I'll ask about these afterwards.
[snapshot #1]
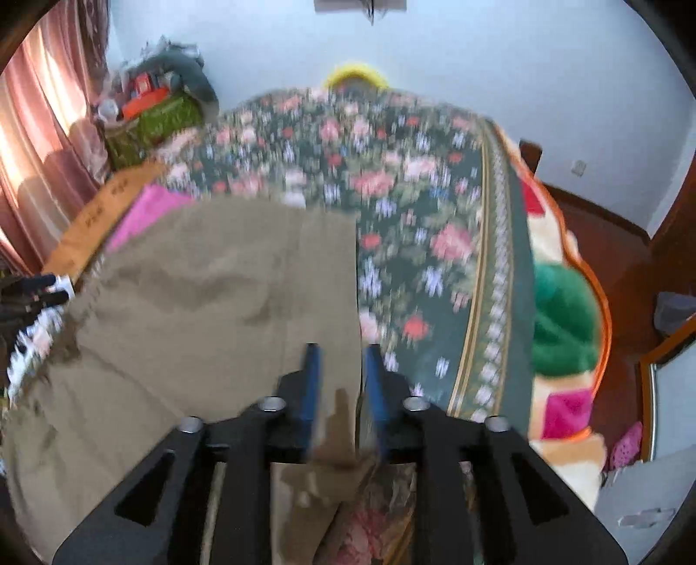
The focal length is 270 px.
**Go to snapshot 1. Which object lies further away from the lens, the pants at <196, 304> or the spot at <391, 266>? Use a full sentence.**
Seen from the camera, of the pants at <196, 304> and the spot at <391, 266> the further one is the spot at <391, 266>.

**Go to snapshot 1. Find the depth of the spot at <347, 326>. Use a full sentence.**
The distance between the lens and the spot at <347, 326> is 214 millimetres.

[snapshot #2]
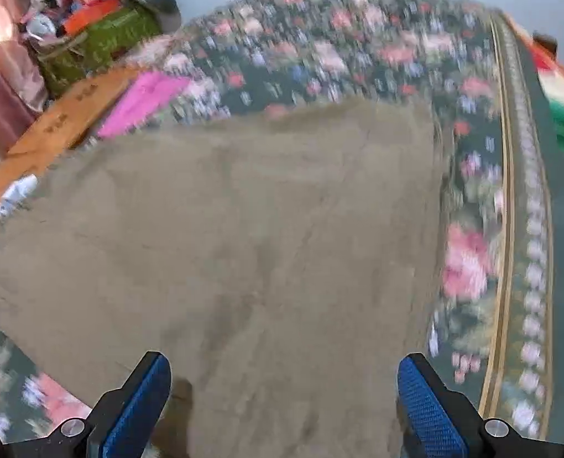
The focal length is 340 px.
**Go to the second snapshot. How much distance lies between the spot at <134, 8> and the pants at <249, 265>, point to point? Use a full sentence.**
The spot at <134, 8> and the pants at <249, 265> are 1828 millimetres apart.

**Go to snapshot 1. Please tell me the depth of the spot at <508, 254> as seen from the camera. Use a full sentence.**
The range from the camera to the spot at <508, 254> is 237 millimetres.

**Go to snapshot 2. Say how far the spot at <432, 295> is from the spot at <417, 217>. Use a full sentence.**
The 3D distance between the spot at <432, 295> and the spot at <417, 217> comes to 55 millimetres.

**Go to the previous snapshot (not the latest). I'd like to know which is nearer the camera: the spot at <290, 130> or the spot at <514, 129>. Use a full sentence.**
Between the spot at <290, 130> and the spot at <514, 129>, the one that comes first in depth is the spot at <290, 130>.

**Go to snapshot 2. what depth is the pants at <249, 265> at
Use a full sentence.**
The pants at <249, 265> sits 171 millimetres from the camera.

